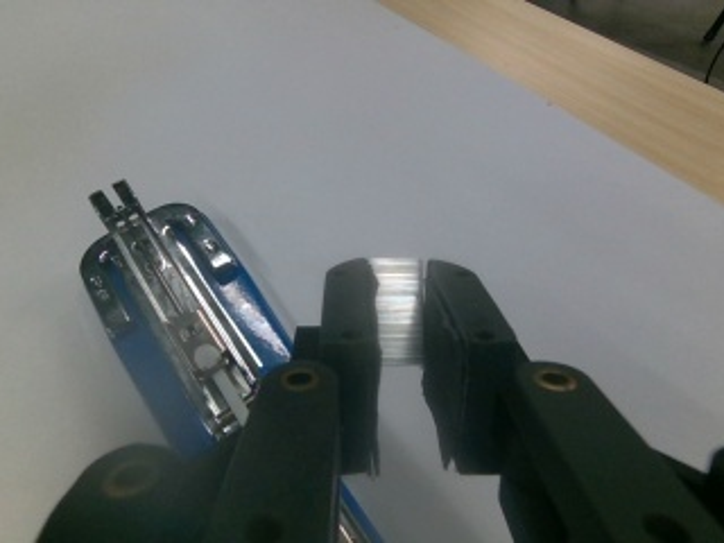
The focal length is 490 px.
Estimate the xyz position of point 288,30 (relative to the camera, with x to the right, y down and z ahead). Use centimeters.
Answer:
(-4.7, -15.4, 31.1)

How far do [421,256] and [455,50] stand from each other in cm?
14.9

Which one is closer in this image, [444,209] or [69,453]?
[69,453]

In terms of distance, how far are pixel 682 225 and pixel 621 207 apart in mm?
24

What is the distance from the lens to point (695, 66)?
126.7cm

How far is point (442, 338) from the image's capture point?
0.273ft

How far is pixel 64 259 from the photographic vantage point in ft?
0.714

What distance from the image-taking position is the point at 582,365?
0.575ft

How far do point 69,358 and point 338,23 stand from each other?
247 mm

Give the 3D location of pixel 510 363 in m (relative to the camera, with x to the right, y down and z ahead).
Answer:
(0.022, 0.014, 0.075)

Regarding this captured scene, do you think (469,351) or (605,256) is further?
(605,256)

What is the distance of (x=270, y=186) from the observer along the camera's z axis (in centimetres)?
23.5

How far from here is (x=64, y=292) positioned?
0.207 meters

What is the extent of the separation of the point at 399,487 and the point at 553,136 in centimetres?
17.8

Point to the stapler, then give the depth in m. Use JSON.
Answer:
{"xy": [175, 306], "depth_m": 0.164}

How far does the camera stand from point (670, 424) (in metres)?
0.162

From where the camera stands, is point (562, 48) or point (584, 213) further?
point (562, 48)

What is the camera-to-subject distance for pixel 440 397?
85 millimetres
